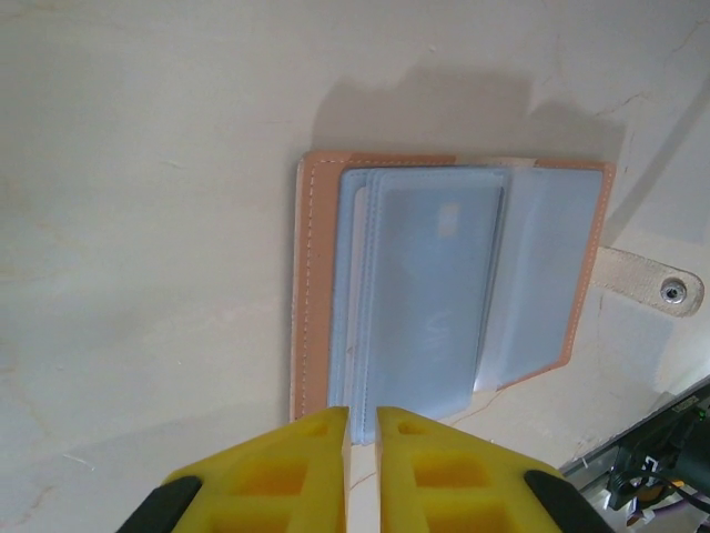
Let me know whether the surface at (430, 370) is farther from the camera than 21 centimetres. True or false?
false

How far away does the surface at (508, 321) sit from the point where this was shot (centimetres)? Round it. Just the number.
18

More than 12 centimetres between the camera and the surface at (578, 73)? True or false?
true

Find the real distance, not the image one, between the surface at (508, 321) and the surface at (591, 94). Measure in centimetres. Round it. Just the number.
10

